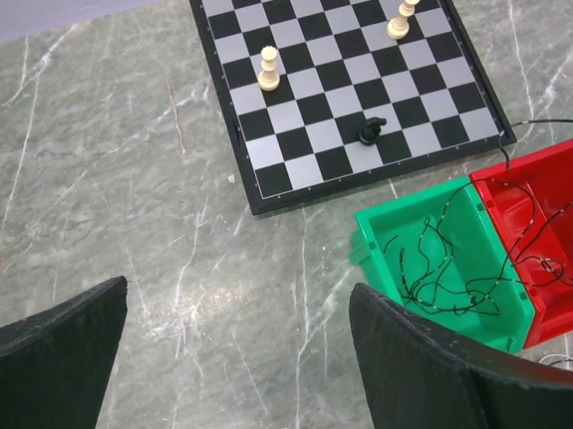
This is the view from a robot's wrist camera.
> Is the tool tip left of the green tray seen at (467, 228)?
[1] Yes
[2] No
[1]
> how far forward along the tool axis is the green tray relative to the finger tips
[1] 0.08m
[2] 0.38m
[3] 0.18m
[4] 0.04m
[3]
